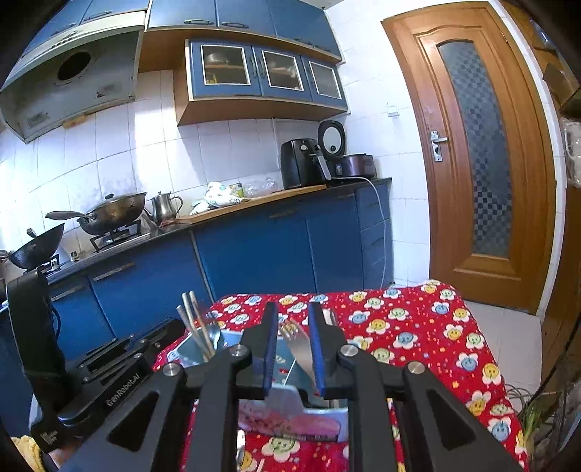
**distance from camera to the spot at [224, 326]? Answer in centimetres.**
43.6 cm.

**68 cm: is the spot at [310, 69] farther than that from the camera? Yes or no?**
Yes.

**The spot at [335, 134] or the spot at [427, 284], which one's closer?**
The spot at [427, 284].

